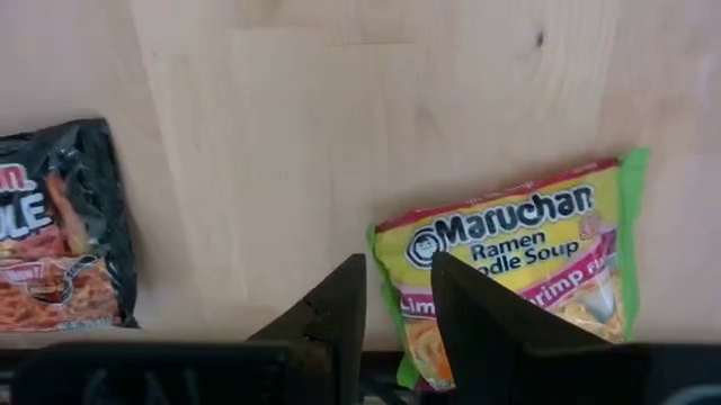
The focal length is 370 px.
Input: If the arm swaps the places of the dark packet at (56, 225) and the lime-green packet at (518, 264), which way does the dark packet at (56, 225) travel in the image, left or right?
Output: Right
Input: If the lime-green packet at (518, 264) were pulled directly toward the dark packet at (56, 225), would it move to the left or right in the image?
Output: Left
